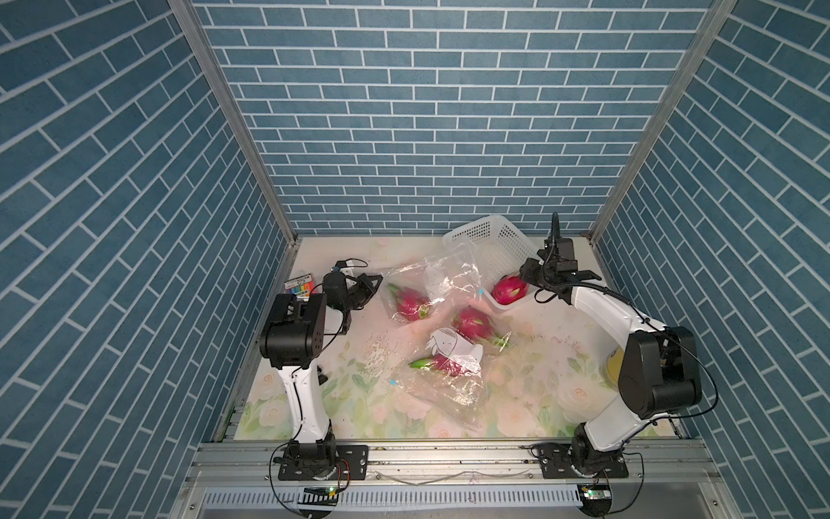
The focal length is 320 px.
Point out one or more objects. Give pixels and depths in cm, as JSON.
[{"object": "aluminium front rail", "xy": [498, 481], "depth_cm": 73.4}]
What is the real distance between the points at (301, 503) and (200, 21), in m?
1.129
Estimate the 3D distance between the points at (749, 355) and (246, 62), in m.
1.343
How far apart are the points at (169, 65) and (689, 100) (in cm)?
124.2
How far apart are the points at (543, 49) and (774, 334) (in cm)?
78.5
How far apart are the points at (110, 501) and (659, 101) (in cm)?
255.7
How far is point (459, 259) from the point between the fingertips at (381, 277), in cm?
25.8
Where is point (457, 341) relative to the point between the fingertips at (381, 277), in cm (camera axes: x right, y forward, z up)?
23.2, -16.0, -16.7
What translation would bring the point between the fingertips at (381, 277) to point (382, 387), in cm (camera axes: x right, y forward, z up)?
2.8, -15.5, -29.6
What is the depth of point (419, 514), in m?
0.693
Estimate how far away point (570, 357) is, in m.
0.926
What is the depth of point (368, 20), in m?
0.735
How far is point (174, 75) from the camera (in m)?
0.701
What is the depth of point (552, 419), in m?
0.824
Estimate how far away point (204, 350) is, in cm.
79.1
